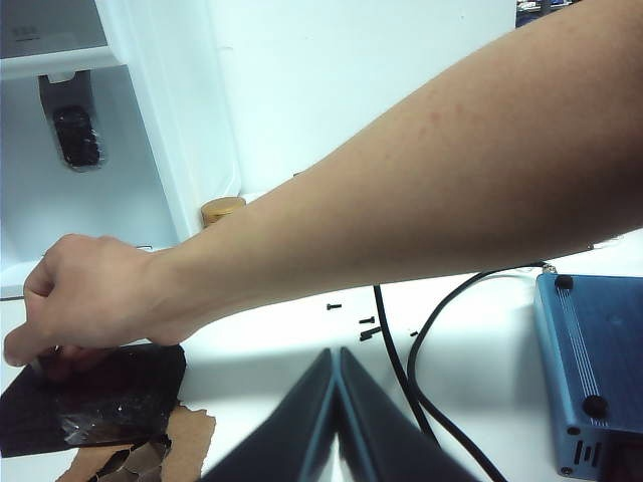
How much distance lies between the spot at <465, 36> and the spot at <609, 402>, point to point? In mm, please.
502

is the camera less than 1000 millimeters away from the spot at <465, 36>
yes

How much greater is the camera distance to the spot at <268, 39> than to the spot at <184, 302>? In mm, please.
352

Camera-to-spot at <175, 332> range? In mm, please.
248

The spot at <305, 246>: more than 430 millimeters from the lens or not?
no

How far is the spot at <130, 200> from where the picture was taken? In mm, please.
460

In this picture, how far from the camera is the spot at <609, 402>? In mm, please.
221

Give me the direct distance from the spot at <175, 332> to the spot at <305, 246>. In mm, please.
100

